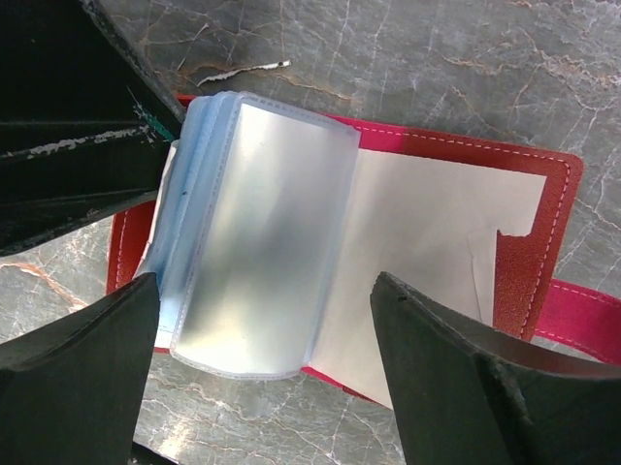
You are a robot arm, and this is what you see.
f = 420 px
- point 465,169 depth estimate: 6 inches
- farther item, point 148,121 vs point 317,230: Point 317,230
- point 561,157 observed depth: 5 inches
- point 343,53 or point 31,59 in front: Point 31,59
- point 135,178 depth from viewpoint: 5 inches
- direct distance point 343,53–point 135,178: 4 inches
